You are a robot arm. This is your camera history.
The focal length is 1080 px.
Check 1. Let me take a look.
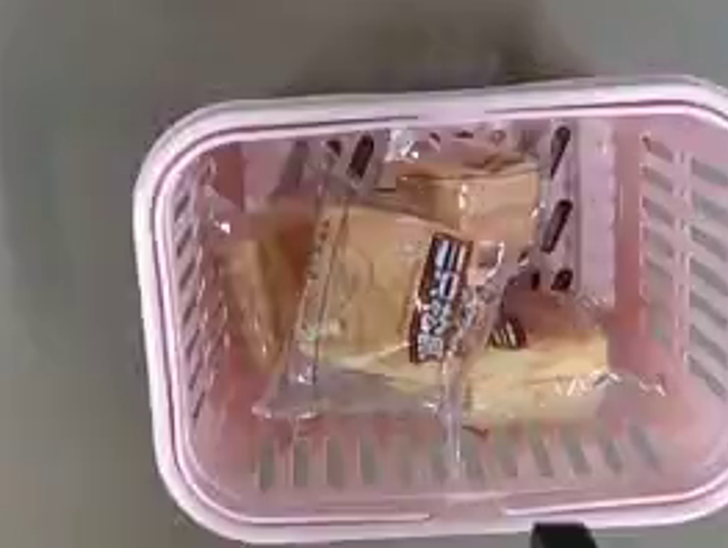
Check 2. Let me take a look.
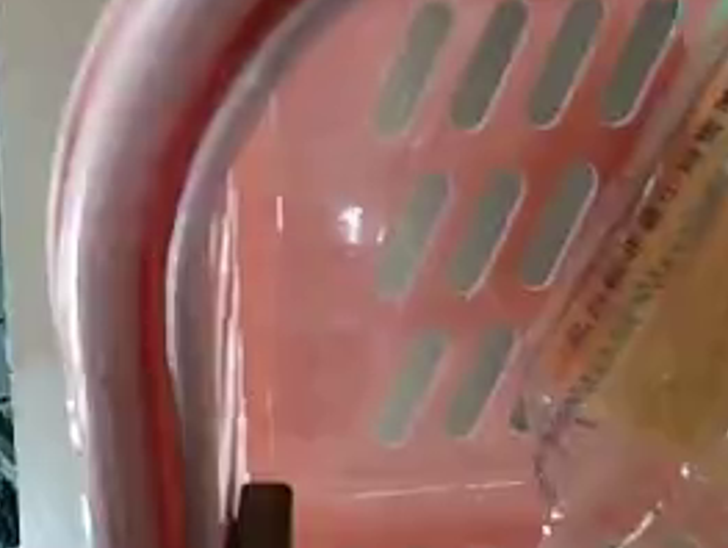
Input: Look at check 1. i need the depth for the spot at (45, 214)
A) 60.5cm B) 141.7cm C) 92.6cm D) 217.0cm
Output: A
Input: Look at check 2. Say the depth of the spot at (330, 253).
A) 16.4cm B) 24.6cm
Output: B
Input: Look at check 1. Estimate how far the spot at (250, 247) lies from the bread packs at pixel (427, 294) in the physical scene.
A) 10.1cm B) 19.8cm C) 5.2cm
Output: A
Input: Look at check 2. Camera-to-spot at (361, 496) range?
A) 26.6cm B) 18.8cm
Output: A
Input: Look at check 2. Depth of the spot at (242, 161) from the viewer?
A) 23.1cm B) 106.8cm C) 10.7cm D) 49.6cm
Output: A
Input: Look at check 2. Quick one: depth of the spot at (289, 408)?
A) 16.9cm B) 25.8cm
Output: B
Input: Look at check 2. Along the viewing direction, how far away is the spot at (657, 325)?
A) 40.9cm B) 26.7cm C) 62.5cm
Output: B
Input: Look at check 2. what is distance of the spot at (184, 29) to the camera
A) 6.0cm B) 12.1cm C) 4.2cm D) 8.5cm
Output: D
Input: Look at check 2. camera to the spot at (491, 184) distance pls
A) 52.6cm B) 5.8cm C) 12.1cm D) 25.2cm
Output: D
